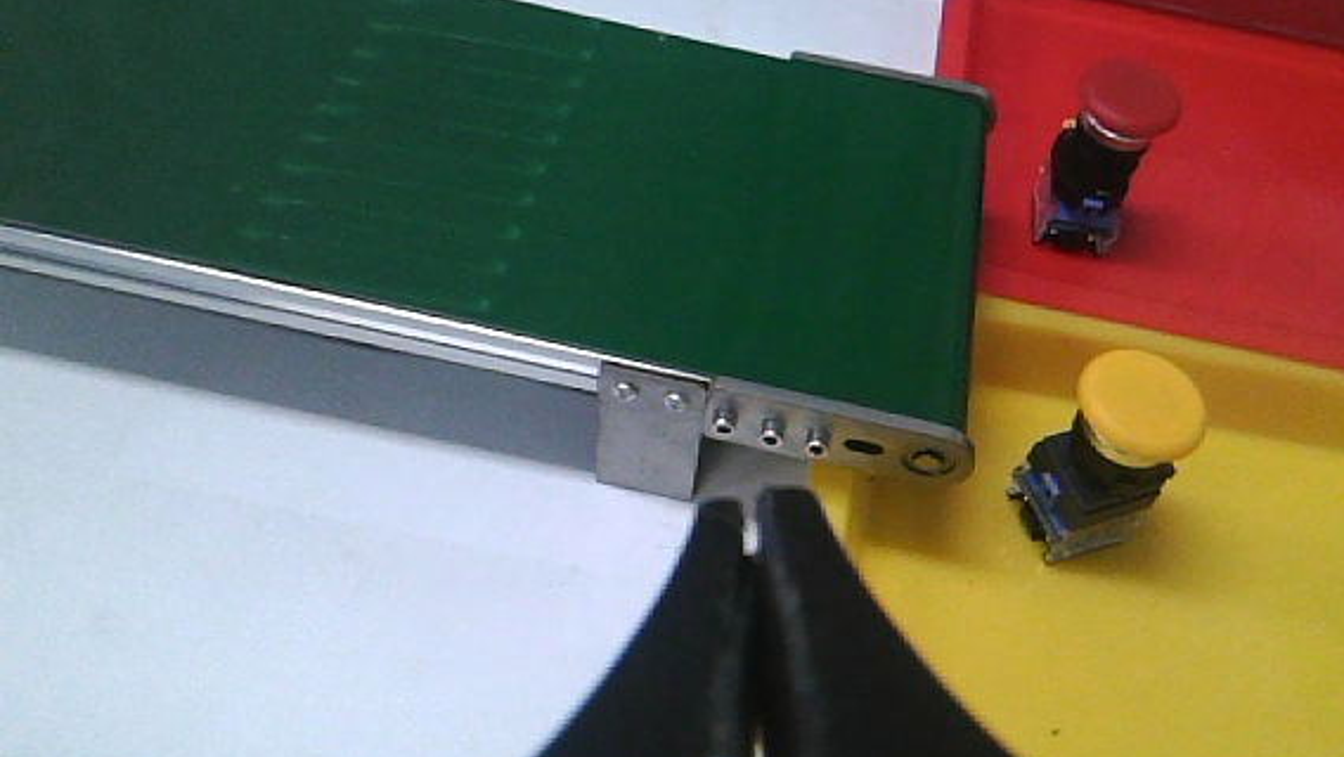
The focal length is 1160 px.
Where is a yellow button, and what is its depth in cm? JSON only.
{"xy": [1144, 408], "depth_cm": 34.4}
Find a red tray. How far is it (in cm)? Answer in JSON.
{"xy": [1321, 214], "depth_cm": 51.2}
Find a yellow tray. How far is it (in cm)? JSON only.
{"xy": [1264, 680], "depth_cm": 37.4}
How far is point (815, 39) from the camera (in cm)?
55.5
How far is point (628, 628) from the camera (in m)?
0.365
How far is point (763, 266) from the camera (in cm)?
37.1
